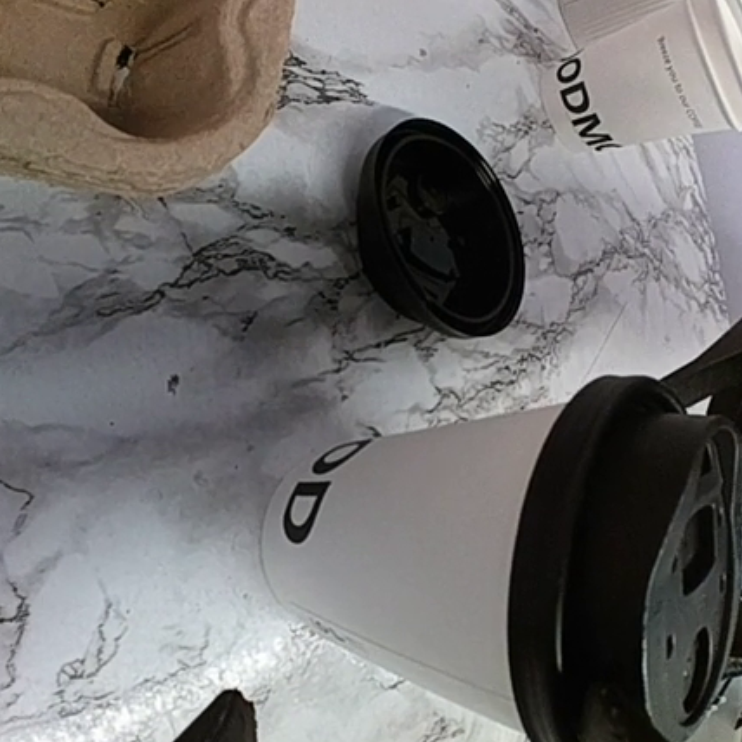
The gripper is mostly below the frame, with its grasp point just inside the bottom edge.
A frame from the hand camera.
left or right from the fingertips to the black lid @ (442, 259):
Right.
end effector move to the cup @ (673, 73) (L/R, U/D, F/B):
14.1 cm to the right; 14.7 cm up; 25.0 cm forward.
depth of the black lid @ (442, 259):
23.0 cm.
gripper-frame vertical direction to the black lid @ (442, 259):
Up.
